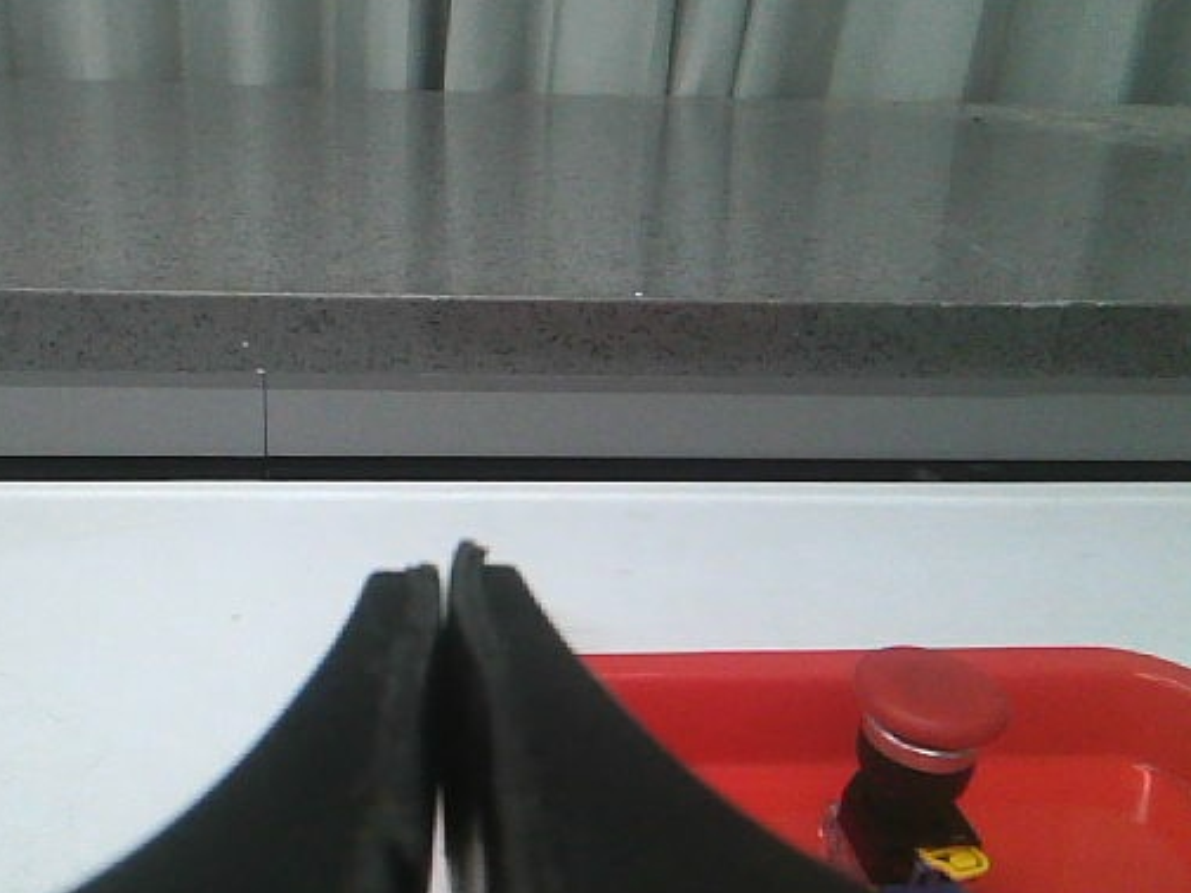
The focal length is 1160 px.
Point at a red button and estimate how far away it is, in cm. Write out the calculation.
Location: (936, 700)
Opposite edges: (858, 699), (1007, 699)
Size in pixels = 1007 - 858 = 149 px
Real size ~ 3.7 cm
Depth = focal length * real size / size in pixels = 1160 * 3.7 / 149 = 28.8 cm
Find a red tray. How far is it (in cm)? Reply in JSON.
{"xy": [1083, 794], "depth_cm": 38.4}
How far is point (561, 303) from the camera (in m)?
0.543
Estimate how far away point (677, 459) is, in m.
0.593
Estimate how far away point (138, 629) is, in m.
0.456
